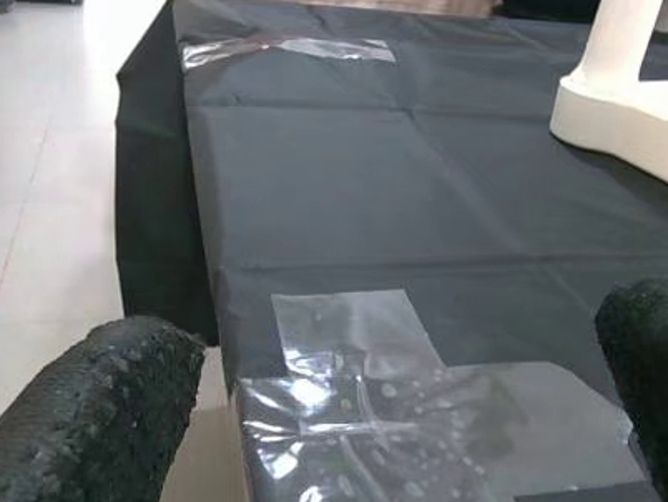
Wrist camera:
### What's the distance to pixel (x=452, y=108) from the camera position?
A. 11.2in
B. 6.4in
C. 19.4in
C

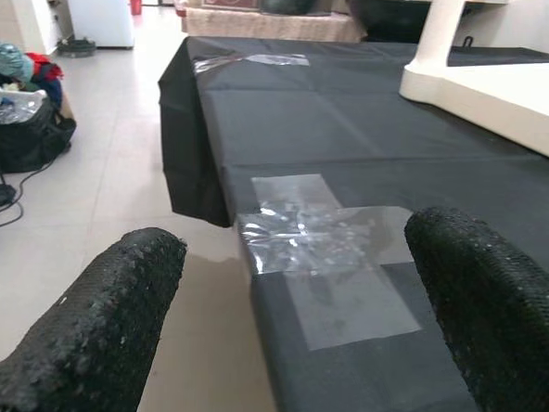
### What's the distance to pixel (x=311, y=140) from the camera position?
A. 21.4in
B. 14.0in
B

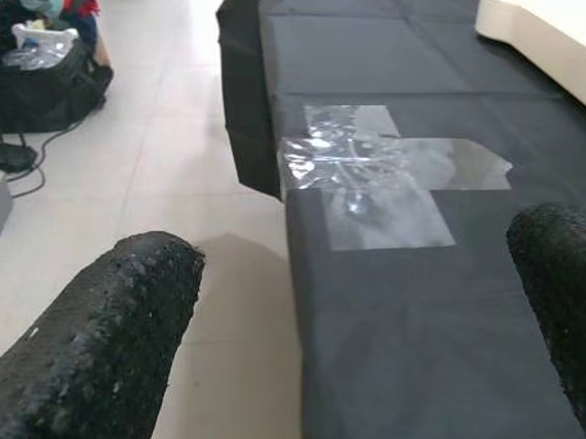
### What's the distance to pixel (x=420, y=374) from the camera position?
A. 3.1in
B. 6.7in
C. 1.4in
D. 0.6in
B

